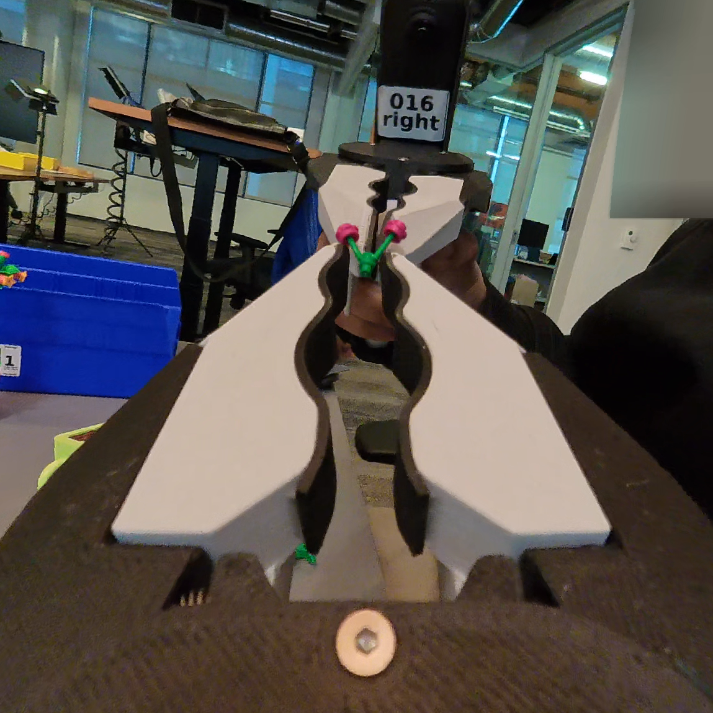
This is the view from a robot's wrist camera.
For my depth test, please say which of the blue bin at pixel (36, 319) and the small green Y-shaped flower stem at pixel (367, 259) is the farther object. That's the blue bin.
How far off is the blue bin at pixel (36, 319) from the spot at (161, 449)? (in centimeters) 46.0 cm or so.
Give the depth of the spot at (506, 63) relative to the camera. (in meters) Approximately 4.005 m.
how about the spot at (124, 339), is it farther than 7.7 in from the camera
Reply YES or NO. YES
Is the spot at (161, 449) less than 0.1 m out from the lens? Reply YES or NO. YES
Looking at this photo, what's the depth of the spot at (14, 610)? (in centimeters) The spot at (14, 610) sits about 6.1 cm away.
